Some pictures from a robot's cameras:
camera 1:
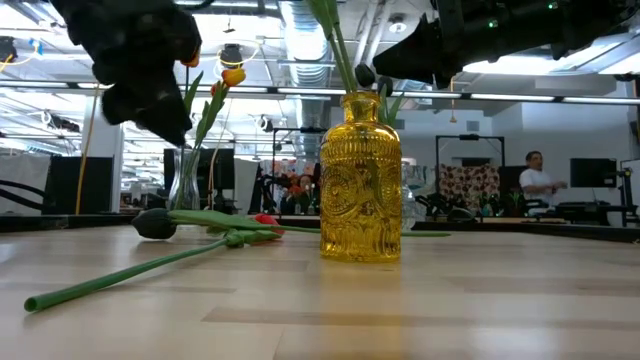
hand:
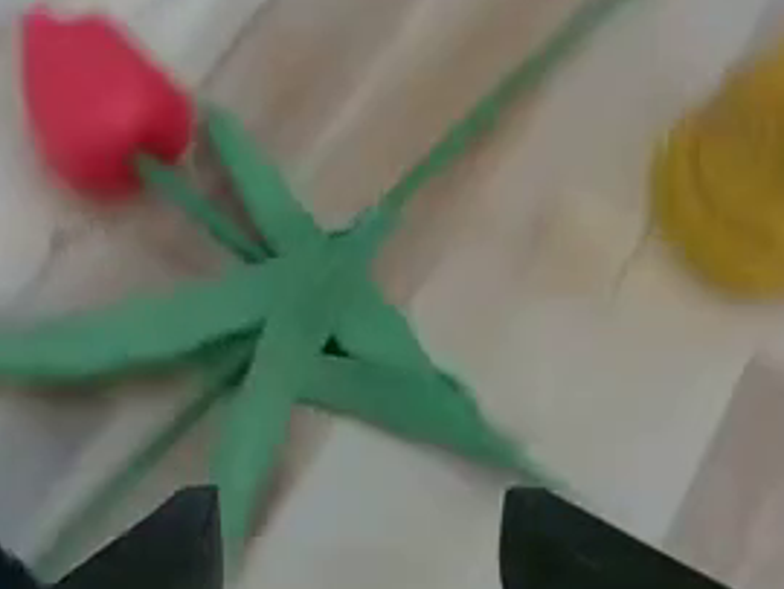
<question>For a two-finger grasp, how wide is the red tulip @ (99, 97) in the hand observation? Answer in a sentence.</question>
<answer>A grasp on the red tulip @ (99, 97) in the hand observation requires a jaw opening of about 3.8 cm.</answer>
